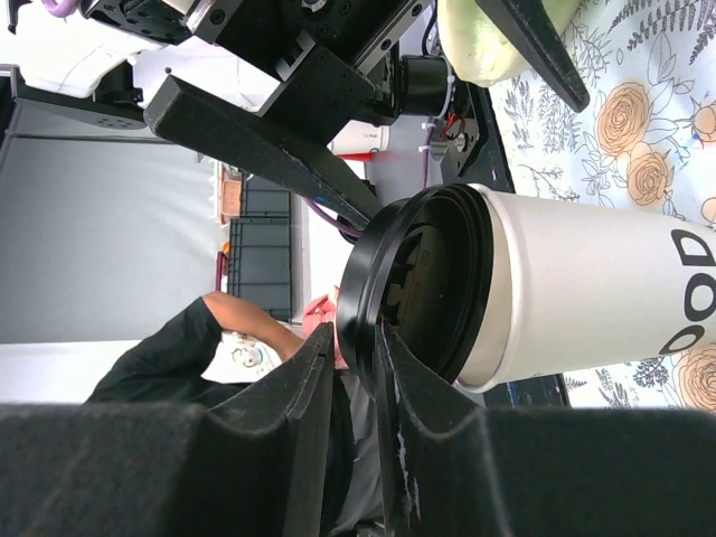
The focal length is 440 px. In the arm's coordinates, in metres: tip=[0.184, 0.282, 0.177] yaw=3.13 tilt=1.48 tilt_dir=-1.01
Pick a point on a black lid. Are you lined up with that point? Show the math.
Black lid: at (418, 269)
Going straight down, the gripper lands at: (480, 329)
Offset right in the picture ~ -0.002 m
Offset up in the picture ~ 0.021 m
Picture right, in the arm's axes = (cos(yaw), sin(yaw)) = (cos(3.13), sin(3.13)) = (-1.000, 0.012)
Picture up, in the arm's axes = (-sin(yaw), cos(yaw)) = (-0.012, -1.000)
Move = offset right * picture right + offset up * picture up = -0.002 * (-1.000, 0.012) + 0.021 * (-0.012, -1.000) = (0.002, -0.021) m
Target = tip + move = (0.184, 0.282) + (0.002, -0.021) = (0.186, 0.261) m
Length of the move = sqrt(0.002**2 + (-0.021)**2) = 0.021 m
Lined up (within 0.02 m)? 0.021 >= 0.02, so no
